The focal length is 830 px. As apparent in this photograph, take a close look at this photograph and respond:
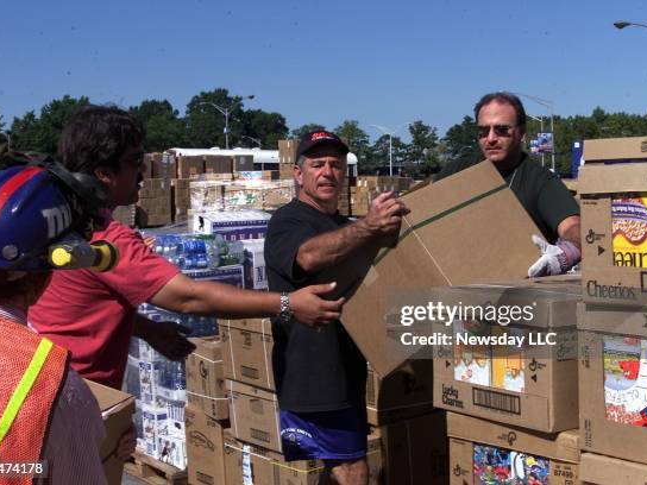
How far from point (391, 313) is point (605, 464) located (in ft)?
3.08

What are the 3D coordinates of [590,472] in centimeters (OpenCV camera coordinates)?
(88, 76, 273)

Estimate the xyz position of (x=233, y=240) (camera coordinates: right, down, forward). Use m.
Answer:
(-0.79, -0.02, 7.26)

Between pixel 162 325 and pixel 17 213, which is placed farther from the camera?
pixel 162 325

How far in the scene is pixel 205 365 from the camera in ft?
16.8

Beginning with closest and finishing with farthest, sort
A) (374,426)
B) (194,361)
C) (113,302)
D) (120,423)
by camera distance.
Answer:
1. (120,423)
2. (113,302)
3. (374,426)
4. (194,361)

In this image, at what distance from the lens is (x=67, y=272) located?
107 inches

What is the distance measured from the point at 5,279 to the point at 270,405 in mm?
2976

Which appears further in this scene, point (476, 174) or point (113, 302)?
point (476, 174)

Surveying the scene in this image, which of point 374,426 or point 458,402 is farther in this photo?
point 374,426

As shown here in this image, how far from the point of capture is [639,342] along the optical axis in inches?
102

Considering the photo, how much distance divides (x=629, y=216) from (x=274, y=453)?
251 centimetres

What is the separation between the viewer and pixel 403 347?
3.25m

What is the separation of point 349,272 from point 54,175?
1649 millimetres

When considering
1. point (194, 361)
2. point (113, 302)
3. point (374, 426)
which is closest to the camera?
point (113, 302)

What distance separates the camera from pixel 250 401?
15.1 feet

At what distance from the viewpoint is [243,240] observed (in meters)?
7.23

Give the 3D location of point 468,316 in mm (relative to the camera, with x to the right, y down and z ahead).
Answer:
(528, 272, 3017)

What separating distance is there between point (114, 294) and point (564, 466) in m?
1.66

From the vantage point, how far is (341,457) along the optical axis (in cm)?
346

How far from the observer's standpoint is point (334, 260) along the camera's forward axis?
122 inches

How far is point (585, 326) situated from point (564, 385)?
0.86 ft

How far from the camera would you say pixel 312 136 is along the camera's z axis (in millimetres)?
3607
